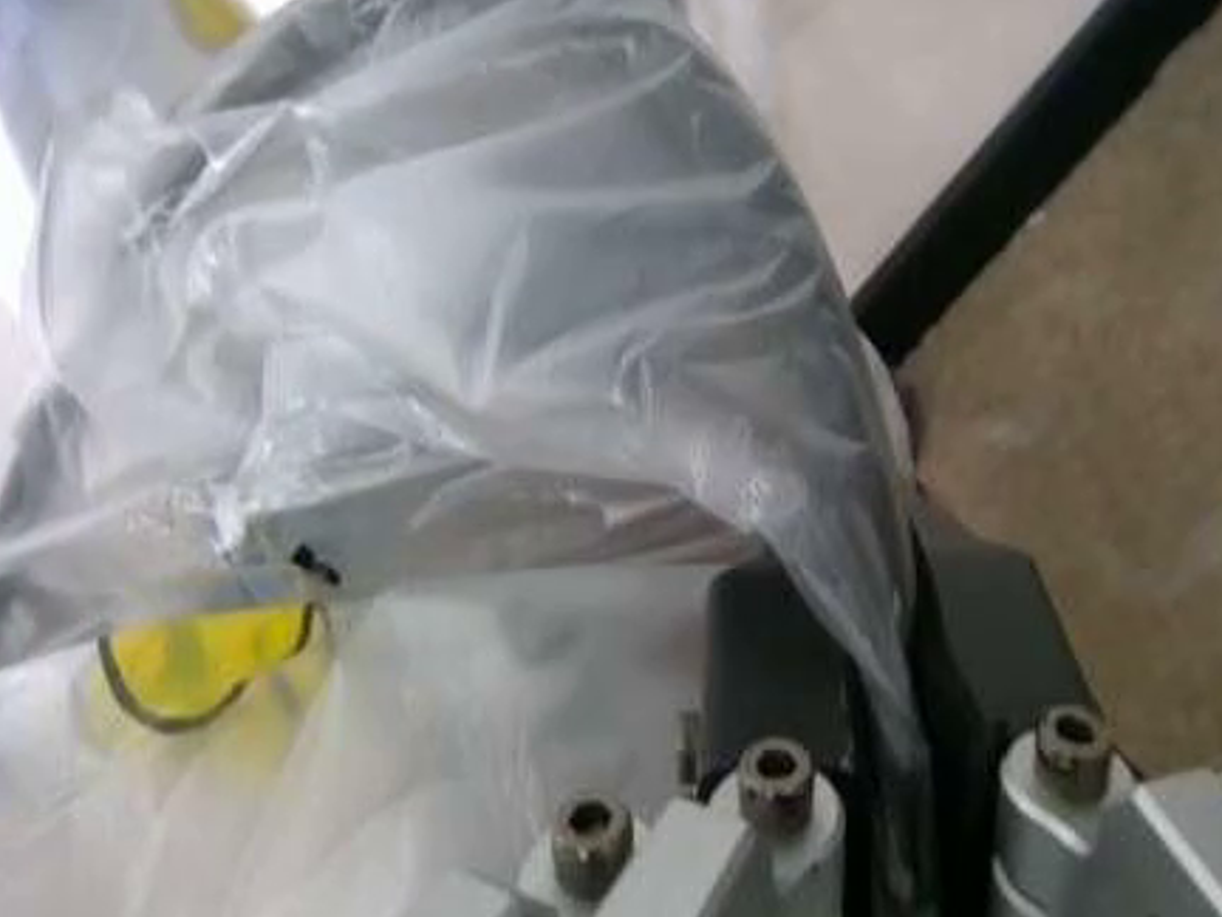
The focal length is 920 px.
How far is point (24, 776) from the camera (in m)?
0.168
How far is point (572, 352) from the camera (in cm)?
12.5
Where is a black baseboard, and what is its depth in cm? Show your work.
Location: (988, 196)
Endpoints: (1062, 51), (1126, 107)
Size in the image = sqrt((1126 - 1062)**2 + (107 - 51)**2) = 85 px
Physical size ~ 4.5 cm
Depth = focal length * physical size / size in the image = 920 * 4.5 / 85 = 48.7 cm
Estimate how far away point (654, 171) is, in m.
0.129
